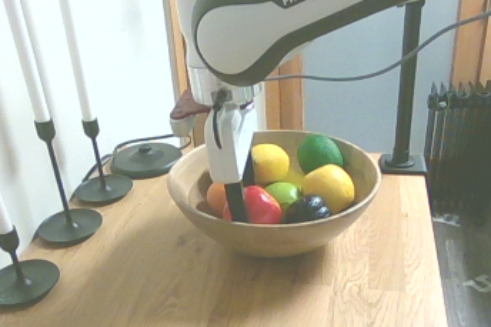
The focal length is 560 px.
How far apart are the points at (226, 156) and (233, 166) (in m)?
0.01
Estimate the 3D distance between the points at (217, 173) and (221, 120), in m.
0.06
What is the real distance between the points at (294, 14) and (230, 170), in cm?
20.9
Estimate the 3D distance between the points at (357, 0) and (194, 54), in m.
0.24
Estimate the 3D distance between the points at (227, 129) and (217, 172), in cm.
5.2
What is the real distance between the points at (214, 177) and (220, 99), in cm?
9.0
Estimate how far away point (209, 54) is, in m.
0.54
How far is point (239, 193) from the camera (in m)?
0.71
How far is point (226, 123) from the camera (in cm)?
63.2
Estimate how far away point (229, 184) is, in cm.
70.3
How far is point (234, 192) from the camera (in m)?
0.71
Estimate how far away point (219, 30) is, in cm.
51.7
